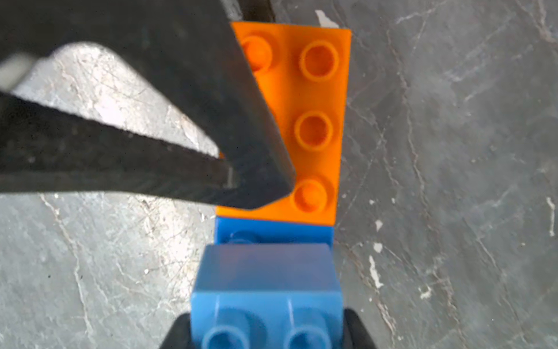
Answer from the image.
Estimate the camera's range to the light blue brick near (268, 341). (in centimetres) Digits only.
8.5
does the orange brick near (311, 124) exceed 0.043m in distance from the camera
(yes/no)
yes
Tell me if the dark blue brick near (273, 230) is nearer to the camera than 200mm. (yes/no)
yes
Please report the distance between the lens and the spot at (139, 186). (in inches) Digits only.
3.1
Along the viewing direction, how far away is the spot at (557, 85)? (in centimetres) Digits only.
15.2
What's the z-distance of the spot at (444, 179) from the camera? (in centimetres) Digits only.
16.2
